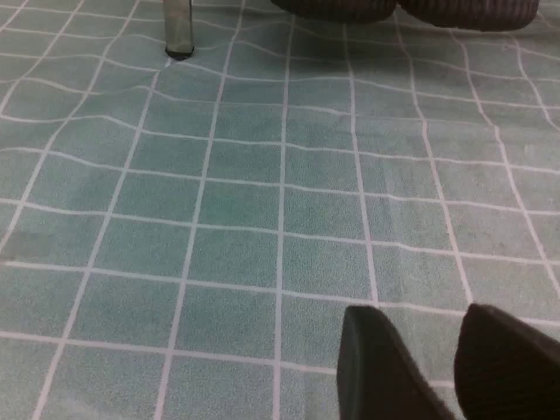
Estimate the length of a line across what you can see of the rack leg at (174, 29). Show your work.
Actual size ≈ 2.1 cm
Endpoints: (164, 30), (192, 29)
Apparent size = √((192 − 164)² + (30 − 29)²) = 28 px
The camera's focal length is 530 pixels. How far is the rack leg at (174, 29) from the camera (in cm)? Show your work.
Depth = focal length × actual size / apparent size = 530 × 2.1 / 28 = 39.8 cm
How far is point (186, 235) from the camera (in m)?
0.28
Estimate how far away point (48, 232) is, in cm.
28.2
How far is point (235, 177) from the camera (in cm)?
32.1
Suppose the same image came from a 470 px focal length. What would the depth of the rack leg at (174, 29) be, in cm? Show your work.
Depth = focal length × actual size / apparent size = 470 × 2.1 / 28 = 35.2 cm
